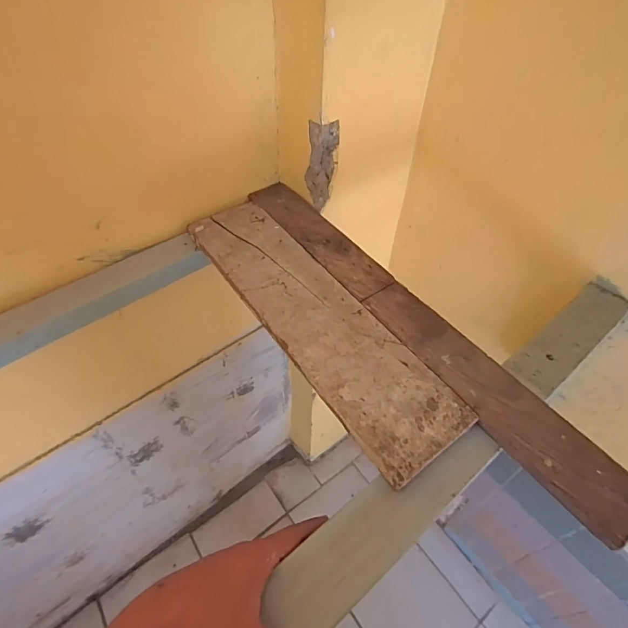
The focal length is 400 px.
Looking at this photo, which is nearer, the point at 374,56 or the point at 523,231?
the point at 374,56

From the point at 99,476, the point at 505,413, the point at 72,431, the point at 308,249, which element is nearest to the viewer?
the point at 505,413

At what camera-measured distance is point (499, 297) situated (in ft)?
2.44

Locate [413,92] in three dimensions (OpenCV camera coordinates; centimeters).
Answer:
(17.0, -38.2, 65.5)

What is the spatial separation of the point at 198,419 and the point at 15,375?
0.46 metres

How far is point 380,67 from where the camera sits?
57.9 centimetres

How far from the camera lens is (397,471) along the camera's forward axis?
15.57 inches

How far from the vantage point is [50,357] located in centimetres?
64.4

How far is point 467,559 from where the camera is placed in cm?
130.7

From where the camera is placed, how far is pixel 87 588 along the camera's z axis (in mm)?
1141

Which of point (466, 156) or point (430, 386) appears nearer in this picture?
point (430, 386)

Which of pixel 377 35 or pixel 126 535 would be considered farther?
pixel 126 535

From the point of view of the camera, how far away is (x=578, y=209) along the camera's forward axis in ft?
1.88

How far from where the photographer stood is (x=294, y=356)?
478mm

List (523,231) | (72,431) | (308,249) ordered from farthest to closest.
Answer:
(72,431), (523,231), (308,249)

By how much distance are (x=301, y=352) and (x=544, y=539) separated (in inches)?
34.59

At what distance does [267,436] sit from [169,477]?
0.34 m

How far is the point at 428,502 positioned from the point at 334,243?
0.37 meters

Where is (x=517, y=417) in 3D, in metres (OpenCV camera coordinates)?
(0.218, 0.109, 0.433)

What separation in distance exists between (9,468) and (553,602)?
129.6 cm

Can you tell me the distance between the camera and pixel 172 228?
0.62 metres

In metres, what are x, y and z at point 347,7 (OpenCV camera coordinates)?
(0.043, -0.396, 0.484)

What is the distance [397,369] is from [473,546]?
42.98 inches
